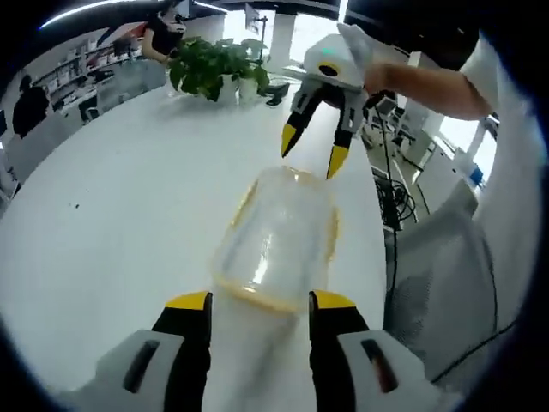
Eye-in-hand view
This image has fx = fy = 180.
How far does point (220, 195) lie from the point of view of this shot? I need it in m. Reply in plain English. It's 0.306 meters away.
Along the viewing direction, how far away is point (226, 271)? I need it in m. Reply in plain English. 0.219 meters.
Distance between point (220, 195) and point (226, 271) please
I need it in m. Reply in plain English. 0.138 meters or so.
Distance from point (343, 139) to point (361, 161)? I need it in m. Reply in plain English. My estimate is 0.324 meters.
